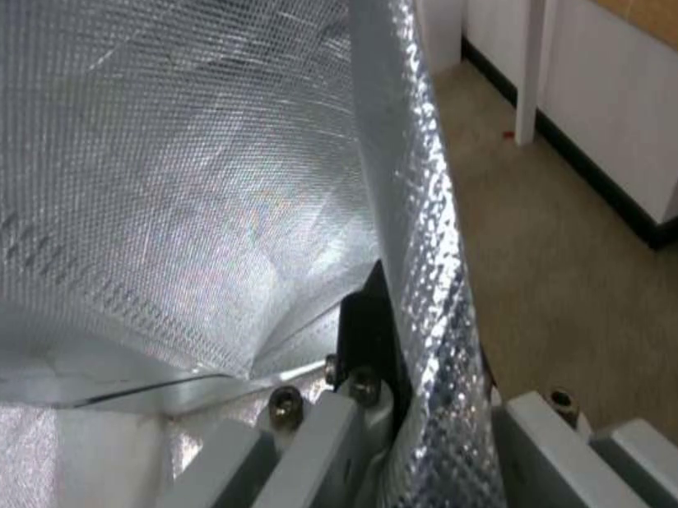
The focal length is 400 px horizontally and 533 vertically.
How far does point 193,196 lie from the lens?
15.3 centimetres

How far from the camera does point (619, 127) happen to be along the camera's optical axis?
932mm

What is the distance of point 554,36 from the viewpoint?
106.2cm

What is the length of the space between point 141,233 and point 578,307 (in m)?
0.957

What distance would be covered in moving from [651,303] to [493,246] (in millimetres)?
357

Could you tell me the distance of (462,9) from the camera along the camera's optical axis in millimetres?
1456

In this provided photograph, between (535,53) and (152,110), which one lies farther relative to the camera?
(535,53)

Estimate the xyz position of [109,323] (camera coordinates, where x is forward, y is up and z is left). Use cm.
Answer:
(16.4, -2.1, 9.2)

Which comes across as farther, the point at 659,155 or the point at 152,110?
the point at 659,155

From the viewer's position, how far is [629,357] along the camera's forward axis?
787 millimetres

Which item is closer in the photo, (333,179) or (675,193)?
(333,179)

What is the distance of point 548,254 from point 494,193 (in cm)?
21.6

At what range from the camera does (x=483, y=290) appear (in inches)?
37.44

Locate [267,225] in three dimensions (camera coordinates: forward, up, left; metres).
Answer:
(0.163, 0.008, 0.028)

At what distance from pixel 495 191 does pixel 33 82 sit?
1.143 meters

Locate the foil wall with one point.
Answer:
(415, 219)

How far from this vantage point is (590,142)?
1037 millimetres

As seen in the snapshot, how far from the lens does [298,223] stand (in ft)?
0.536
